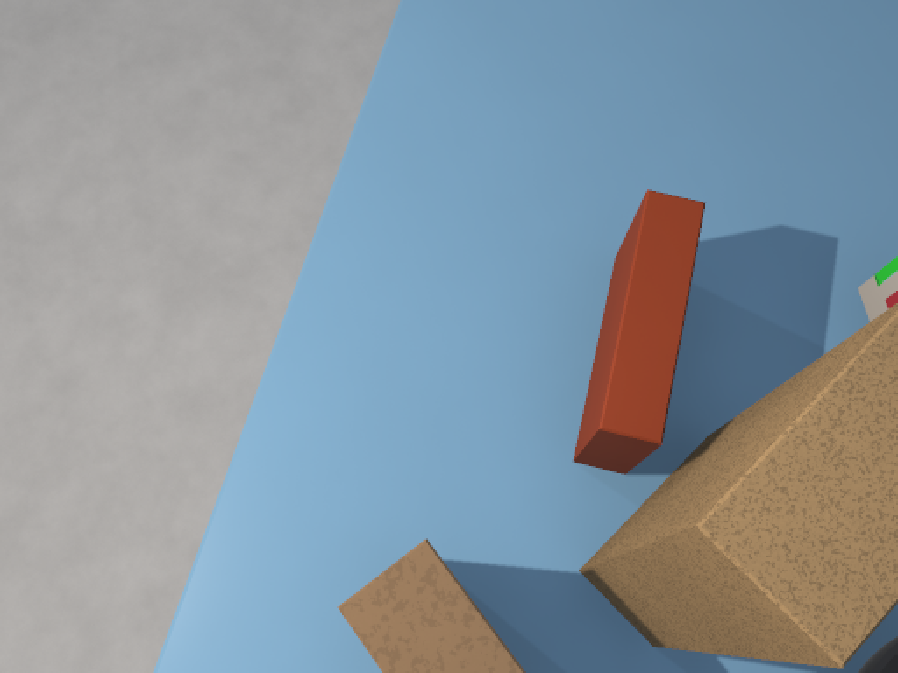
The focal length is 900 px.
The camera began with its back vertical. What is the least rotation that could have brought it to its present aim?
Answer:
72 deg.
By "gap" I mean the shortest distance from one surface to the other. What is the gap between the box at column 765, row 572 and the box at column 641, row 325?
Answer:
1.3 centimetres.
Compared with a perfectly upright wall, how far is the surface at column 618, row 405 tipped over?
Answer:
90 deg.
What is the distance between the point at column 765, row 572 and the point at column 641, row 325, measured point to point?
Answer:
14.5 centimetres.
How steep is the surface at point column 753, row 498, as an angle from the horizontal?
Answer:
0 deg.
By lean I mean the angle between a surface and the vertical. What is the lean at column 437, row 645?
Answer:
90 deg.
